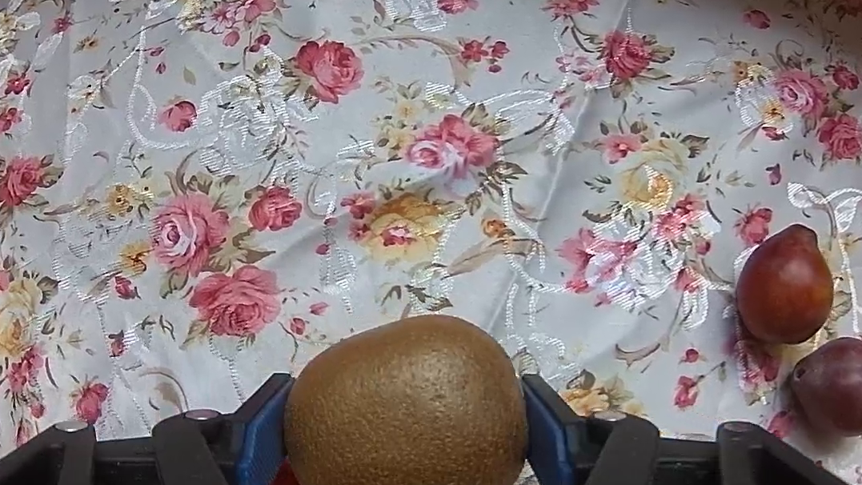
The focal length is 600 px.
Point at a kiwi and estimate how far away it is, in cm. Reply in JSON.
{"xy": [404, 422], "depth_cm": 11.7}
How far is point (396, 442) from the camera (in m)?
0.116
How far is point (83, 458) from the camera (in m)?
0.081
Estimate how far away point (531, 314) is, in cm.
18.4
